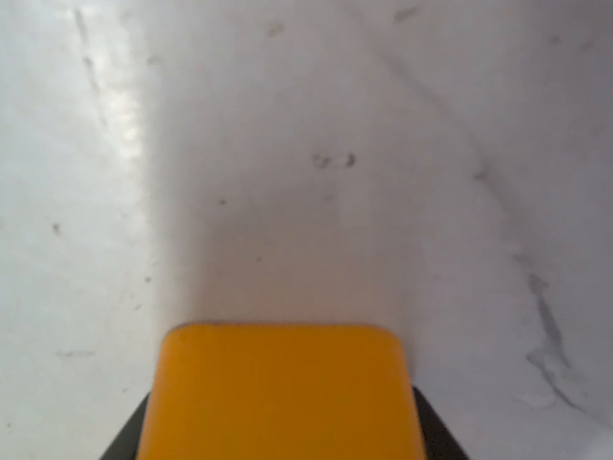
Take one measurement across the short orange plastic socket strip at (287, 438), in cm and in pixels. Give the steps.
Physical size: about 4.6 cm
Edge pixels: (141, 438), (422, 438)
Size in the image = 422 - 141 = 281 px
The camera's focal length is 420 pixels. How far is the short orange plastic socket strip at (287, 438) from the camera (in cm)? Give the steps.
Depth = focal length * physical size / size in the image = 420 * 4.6 / 281 = 6.9 cm
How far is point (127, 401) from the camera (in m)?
0.098
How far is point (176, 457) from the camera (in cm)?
6.5
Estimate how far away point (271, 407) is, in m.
0.070
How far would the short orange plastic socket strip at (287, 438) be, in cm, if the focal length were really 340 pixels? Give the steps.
Depth = focal length * physical size / size in the image = 340 * 4.6 / 281 = 5.6 cm
